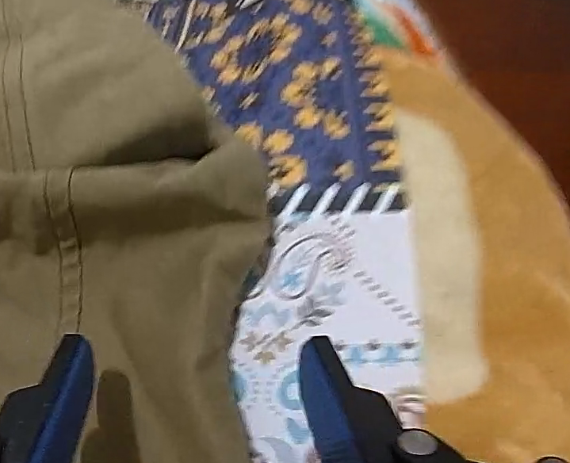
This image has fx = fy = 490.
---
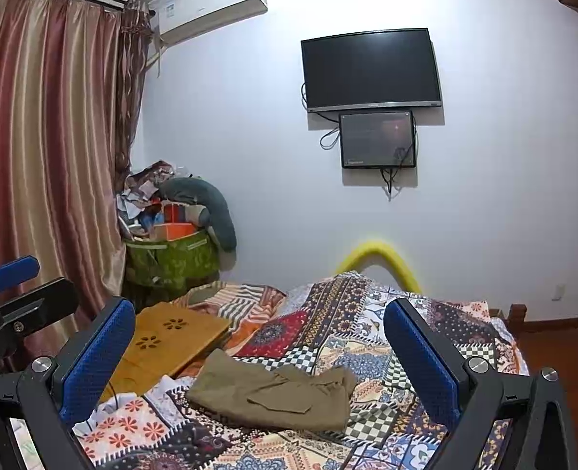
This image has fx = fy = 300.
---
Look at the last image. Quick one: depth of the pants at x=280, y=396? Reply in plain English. The camera is separated from the pants at x=280, y=396 by 49.5 cm.
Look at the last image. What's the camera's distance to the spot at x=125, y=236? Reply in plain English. From the lens, the spot at x=125, y=236 is about 169.9 cm away.
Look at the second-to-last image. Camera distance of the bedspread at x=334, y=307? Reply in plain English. The bedspread at x=334, y=307 has a depth from the camera of 14.7 cm.
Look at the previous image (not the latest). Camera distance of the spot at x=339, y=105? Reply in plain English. The camera depth at the spot at x=339, y=105 is 18.5 cm.
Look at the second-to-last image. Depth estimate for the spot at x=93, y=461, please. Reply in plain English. The camera is separated from the spot at x=93, y=461 by 11.4 cm.
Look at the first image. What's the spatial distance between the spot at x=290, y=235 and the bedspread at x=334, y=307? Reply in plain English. As the crow flies, the spot at x=290, y=235 to the bedspread at x=334, y=307 is 2.8 cm.
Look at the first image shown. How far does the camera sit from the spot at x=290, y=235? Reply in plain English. The spot at x=290, y=235 is at a depth of 16.0 cm.
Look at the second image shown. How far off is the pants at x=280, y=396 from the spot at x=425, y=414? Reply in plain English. The estimated distance from the pants at x=280, y=396 to the spot at x=425, y=414 is 28.1 cm.
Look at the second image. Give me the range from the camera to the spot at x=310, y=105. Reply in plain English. The spot at x=310, y=105 appears at a camera distance of 150.2 cm.
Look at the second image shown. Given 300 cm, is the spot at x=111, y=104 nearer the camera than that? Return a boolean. True
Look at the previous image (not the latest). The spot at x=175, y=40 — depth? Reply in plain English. The spot at x=175, y=40 appears at a camera distance of 22.9 cm.
